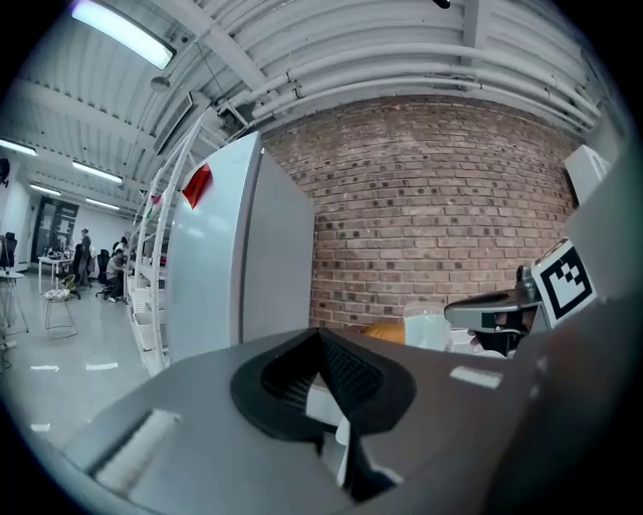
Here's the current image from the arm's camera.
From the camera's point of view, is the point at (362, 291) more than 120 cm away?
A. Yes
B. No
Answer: B
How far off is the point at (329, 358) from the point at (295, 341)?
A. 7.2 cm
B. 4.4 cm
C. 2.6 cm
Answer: C
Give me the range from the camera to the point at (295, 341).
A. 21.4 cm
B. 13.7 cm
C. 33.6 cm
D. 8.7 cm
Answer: D
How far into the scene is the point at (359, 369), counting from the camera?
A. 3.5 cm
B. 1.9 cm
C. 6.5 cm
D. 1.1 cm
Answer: C
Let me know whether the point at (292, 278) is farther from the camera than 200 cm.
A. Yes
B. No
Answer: B
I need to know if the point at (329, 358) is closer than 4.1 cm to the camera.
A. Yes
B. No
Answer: B
